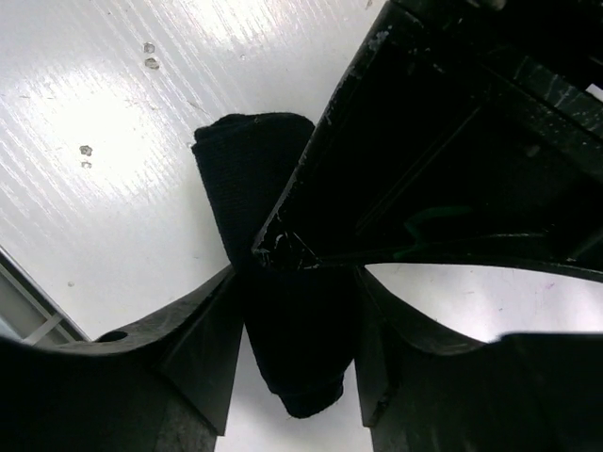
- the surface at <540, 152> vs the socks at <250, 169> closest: The surface at <540, 152>
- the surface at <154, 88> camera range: 0.132 m
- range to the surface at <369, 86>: 0.074 m
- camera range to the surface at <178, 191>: 0.141 m
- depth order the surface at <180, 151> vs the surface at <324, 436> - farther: The surface at <324, 436>
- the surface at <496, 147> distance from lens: 0.076 m
